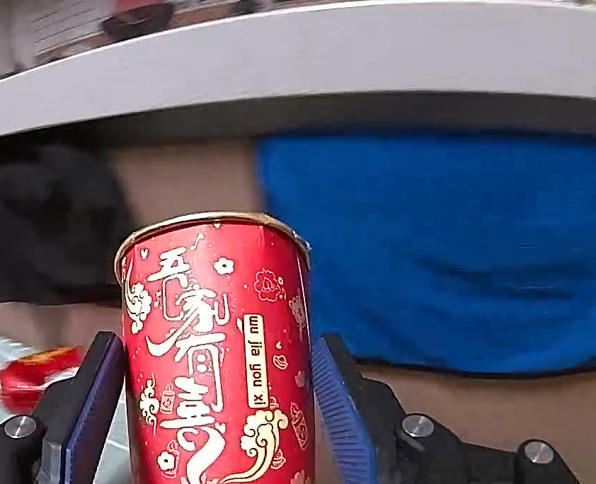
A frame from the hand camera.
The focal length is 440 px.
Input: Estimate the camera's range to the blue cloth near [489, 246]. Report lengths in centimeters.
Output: 26.4 cm.
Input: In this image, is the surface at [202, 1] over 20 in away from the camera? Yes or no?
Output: yes
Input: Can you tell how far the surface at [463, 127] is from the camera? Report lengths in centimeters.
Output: Looks like 24.9 cm.
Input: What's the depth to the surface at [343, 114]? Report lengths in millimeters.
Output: Looks like 268 mm.
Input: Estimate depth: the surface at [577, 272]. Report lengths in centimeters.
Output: That's 25.1 cm.
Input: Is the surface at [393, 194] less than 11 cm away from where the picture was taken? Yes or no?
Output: no
